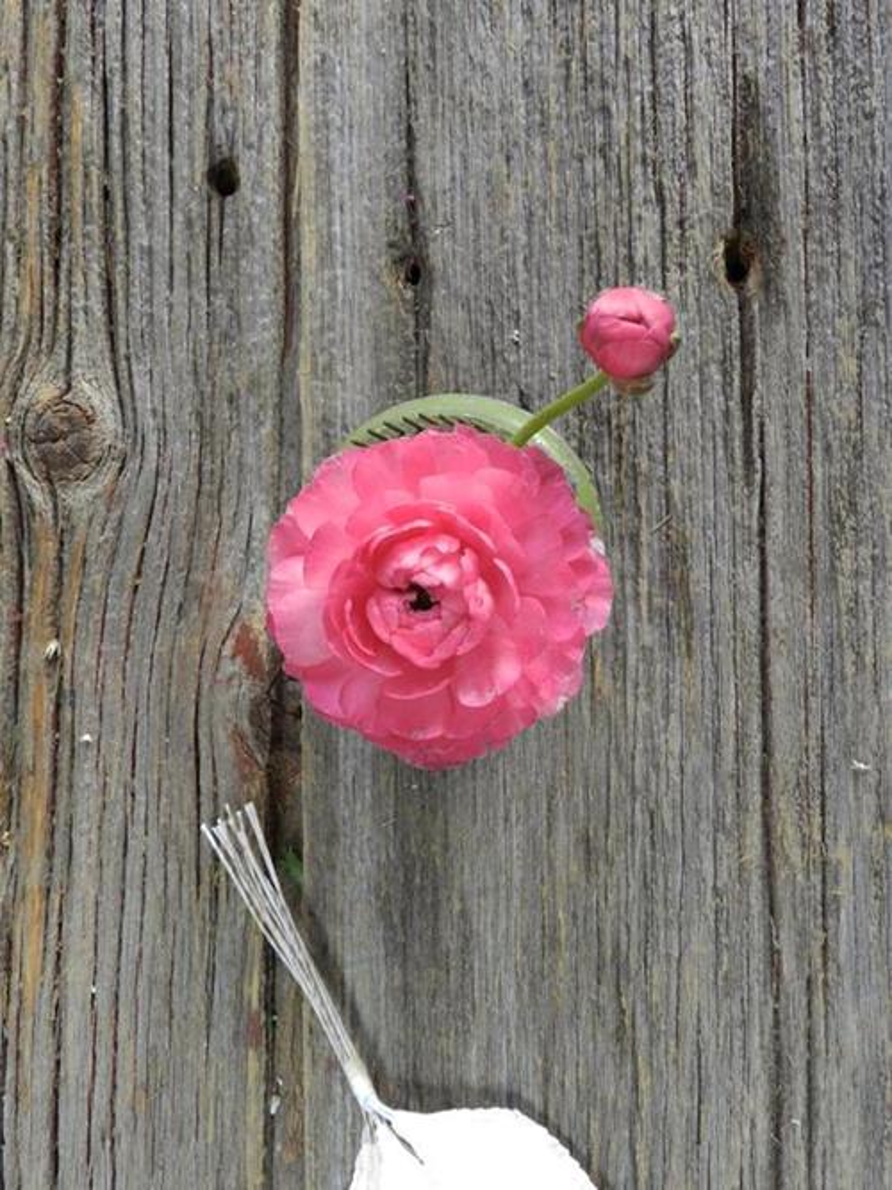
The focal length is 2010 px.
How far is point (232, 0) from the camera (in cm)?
47.4
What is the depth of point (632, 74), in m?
0.470
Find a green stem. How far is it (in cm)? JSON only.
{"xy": [561, 407], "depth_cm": 39.2}
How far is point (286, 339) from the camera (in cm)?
47.5
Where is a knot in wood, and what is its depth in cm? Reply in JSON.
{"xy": [65, 436], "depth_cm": 47.5}
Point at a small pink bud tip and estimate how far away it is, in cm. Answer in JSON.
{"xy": [628, 332], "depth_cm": 37.5}
